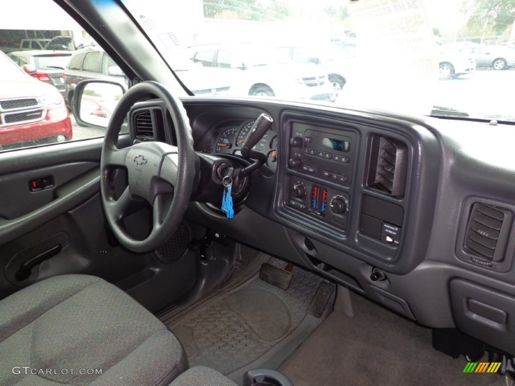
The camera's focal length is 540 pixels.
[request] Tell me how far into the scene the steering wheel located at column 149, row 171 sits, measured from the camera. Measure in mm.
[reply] Approximately 1192mm.
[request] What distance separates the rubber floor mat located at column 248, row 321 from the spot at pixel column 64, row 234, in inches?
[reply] Approximately 23.8in.
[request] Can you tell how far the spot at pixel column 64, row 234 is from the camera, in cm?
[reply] The spot at pixel column 64, row 234 sits about 151.2cm away.
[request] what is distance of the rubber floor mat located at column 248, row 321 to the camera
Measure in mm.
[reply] 1652mm from the camera.
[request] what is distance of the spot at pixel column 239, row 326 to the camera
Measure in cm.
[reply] Looks like 163.5cm.
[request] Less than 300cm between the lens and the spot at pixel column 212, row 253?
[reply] yes
